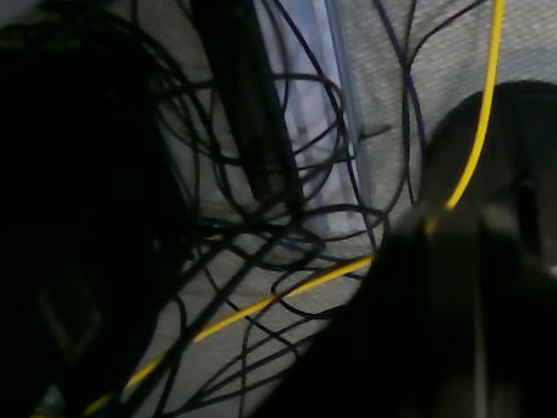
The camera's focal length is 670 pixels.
Input: Checking: how far is the spot at pixel [225, 122] from the spot at pixel [50, 330]? Measure in inches.
Output: 10.1 in or so.
Input: What's the range from the camera to the spot at pixel [271, 116]? Measure in inches.
Output: Somewhere near 26.3 in.
Input: Guess how far the spot at pixel [50, 330] is from the lens. Measure in inches.
Output: About 23.8 in from the camera.
Input: how far between the spot at pixel [318, 165] and the spot at pixel [271, 116]
Measure in inches.
Output: It comes to 2.6 in.
Input: Compared with the spot at pixel [243, 248], is the spot at pixel [318, 165] farther from the camera? Write 1 for yes and 0 for no.
Output: 0
Input: Checking: how far is the spot at pixel [225, 122] from my camera right now? Measure in inches.
Output: That's 28.5 in.
Input: Need depth of the spot at pixel [274, 160] from the camera. Measure in inches.
Output: Roughly 27.2 in from the viewpoint.
Input: What distance is the spot at pixel [240, 42] from the camera at? Measure in inches.
Output: 25.1 in.
